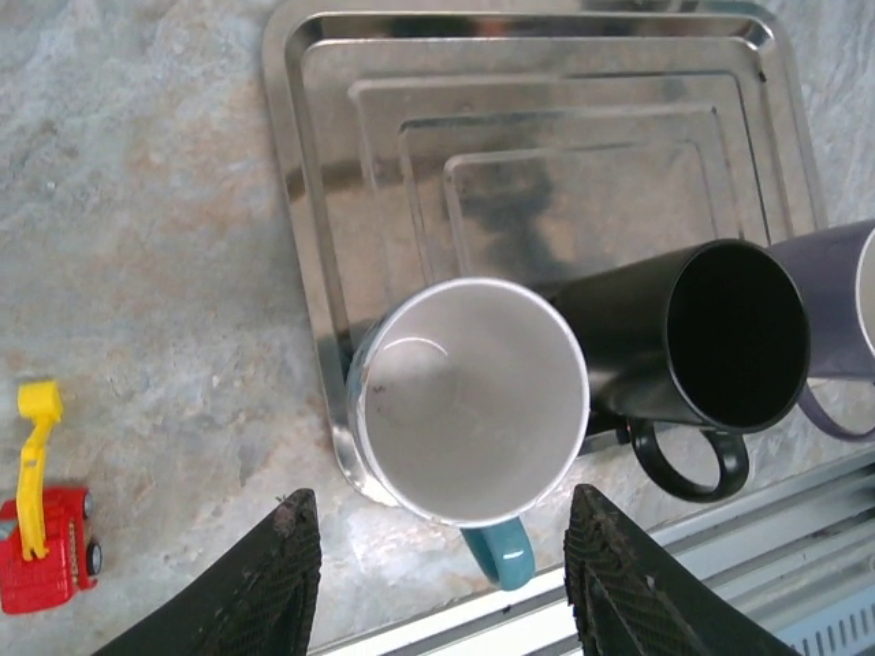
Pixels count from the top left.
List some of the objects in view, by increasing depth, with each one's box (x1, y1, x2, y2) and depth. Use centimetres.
- red toy truck: [0, 488, 103, 614], 20.8 cm
- teal and white mug: [347, 277, 589, 590], 25.8 cm
- purple mug: [770, 220, 875, 441], 26.8 cm
- black mug: [554, 239, 811, 503], 27.4 cm
- silver metal tray: [262, 0, 826, 504], 30.7 cm

